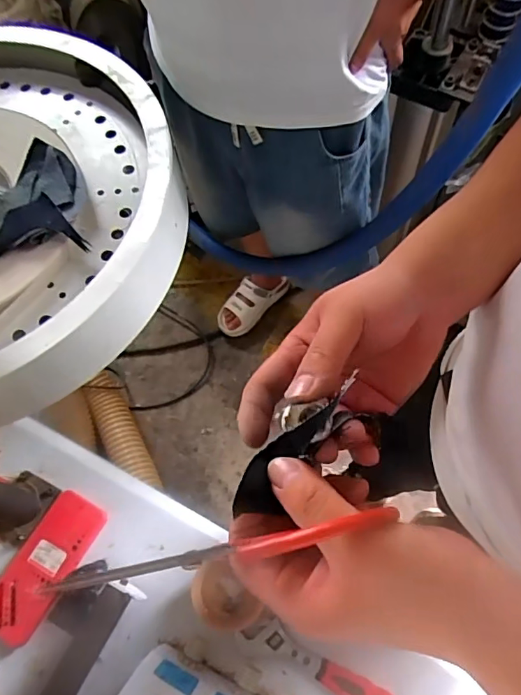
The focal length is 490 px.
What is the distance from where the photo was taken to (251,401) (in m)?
0.285

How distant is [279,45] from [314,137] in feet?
0.477

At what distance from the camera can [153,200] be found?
0.638 metres

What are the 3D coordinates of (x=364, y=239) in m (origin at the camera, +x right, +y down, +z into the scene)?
(0.188, -0.192, 0.886)

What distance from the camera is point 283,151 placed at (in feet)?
2.456

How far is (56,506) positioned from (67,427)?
0.511 metres

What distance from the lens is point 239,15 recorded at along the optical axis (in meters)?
0.572

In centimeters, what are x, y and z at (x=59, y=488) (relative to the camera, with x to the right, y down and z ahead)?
(-35.1, 24.9, 85.9)

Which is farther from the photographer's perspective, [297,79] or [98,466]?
[98,466]

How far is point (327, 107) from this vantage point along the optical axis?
0.692 m

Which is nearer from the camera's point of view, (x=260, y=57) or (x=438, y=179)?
(x=260, y=57)

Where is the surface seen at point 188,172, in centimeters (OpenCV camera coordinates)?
(-14.1, -34.2, 99.6)

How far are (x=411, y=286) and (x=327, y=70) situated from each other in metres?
0.467

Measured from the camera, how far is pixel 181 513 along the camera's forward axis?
873mm

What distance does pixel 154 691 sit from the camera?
2.031ft

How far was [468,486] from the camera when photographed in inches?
15.74

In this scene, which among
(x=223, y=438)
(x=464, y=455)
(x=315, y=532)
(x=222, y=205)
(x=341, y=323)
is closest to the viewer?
(x=315, y=532)

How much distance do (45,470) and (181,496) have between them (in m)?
0.533

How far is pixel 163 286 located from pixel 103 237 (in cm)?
10.5

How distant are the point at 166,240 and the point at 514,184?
44.7cm

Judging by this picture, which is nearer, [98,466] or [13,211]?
[13,211]

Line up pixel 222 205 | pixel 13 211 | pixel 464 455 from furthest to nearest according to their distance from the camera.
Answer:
pixel 222 205, pixel 13 211, pixel 464 455

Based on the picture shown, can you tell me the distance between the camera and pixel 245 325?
4.967ft
